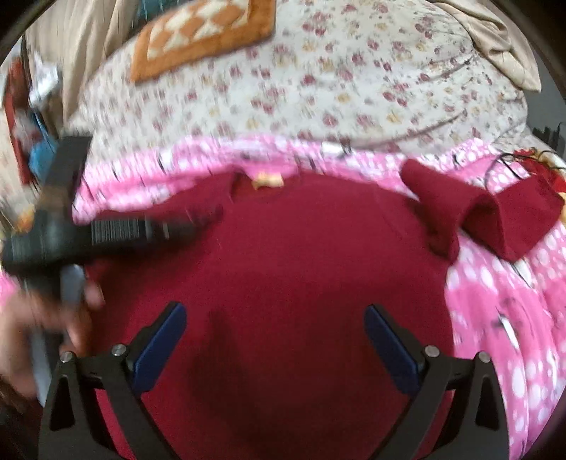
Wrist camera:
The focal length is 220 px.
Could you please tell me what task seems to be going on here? Handling or folding a garment
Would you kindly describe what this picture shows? A dark red garment is spread out on pink patterned fabric, with a cream floral cloth behind it, a hand holding a black device at the left, and dark gripper fingers with blue parts at the bottom.
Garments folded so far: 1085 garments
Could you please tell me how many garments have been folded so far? So far, 1085 garments have been folded.
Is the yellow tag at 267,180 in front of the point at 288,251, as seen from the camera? no
